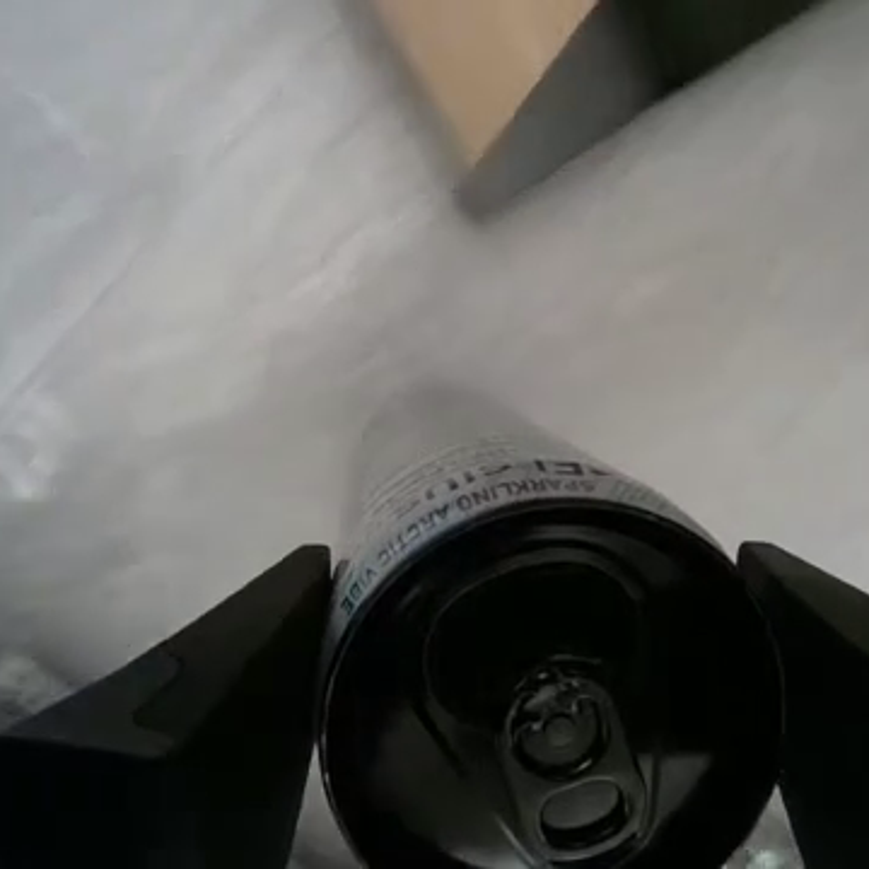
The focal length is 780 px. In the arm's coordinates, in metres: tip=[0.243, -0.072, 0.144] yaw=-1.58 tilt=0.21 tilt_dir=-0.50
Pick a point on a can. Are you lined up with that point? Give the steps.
Can: pixel (551, 708)
Spot straight below the gripper: (516, 577)
Error right in the picture ≈ -0.002 m
Error up in the picture ≈ -0.004 m
Picture right, in the arm's axes = (cos(yaw), sin(yaw)) = (cos(-1.58), sin(-1.58)) = (-0.009, -1.000)
Picture up, in the arm's axes = (-sin(yaw), cos(yaw)) = (1.000, -0.009)
Move = error right · picture right + error up · picture up = -0.002 · (-0.009, -1.000) + (-0.004) · (1.000, -0.009) = (-0.004, 0.002) m
Target = tip + move = (0.243, -0.072) + (-0.004, 0.002) = (0.239, -0.070) m
Distance to move = √((-0.004)² + 0.002²) = 0.004 m
Lined up (within 0.02 m)? 0.004 < 0.02, so yes
